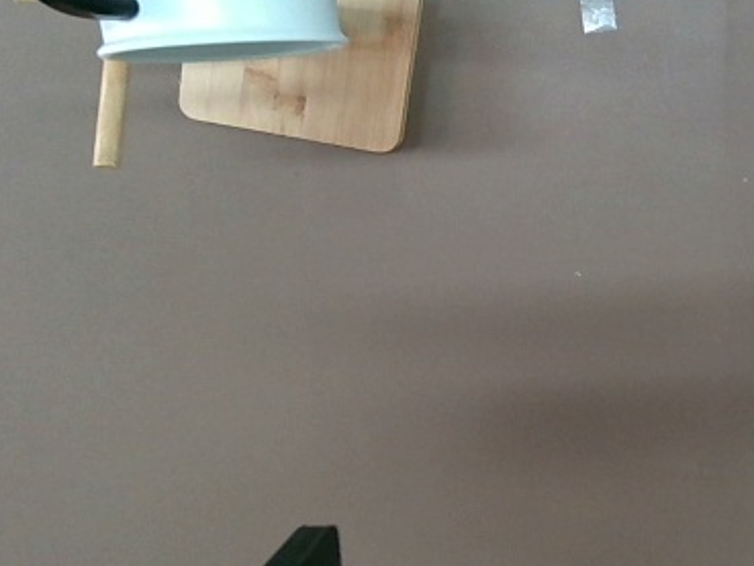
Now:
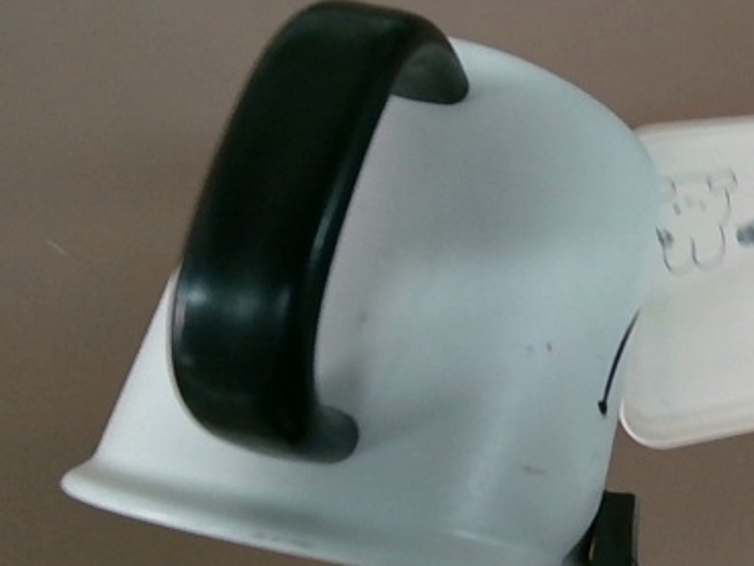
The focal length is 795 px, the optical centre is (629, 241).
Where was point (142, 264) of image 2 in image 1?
[627, 289]
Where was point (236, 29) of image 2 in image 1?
[705, 121]
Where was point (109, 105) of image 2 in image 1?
[620, 174]
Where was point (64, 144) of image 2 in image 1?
[589, 201]
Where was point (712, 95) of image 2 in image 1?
out of view
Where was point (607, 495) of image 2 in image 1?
on the gripper
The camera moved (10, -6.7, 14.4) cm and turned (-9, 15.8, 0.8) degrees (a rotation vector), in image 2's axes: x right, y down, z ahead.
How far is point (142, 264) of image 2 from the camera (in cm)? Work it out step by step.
In image 1: (627, 289)
Lens distortion: small
Corrected for the turn = (627, 289) rotated by (9, -15.8, -0.8) degrees = (401, 164)
Parallax in x = 401 − 142 = 259 px
Pixels from centre = 401 − 629 = -228 px
Depth = (focal length × move right − pixels from centre × move ahead) ÷ parallax = (795 × 10 − (-228) × 14.4) ÷ 259 = (7950 − (-3283.2)) ÷ 259 = 11233.2 ÷ 259 = 43.4 cm
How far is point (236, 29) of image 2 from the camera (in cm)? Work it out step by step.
In image 1: (705, 121)
Lens distortion: small
Corrected for the turn = (705, 121) rotated by (9, -15.8, -0.8) degrees = (479, -14)
Parallax in x = 479 − 236 = 243 px
Pixels from centre = 479 − 629 = -150 px
Depth = (focal length × move right − pixels from centre × move ahead) ÷ parallax = (795 × 10 − (-150) × 14.4) ÷ 243 = (7950 − (-2160)) ÷ 243 = 10110 ÷ 243 = 41.6 cm
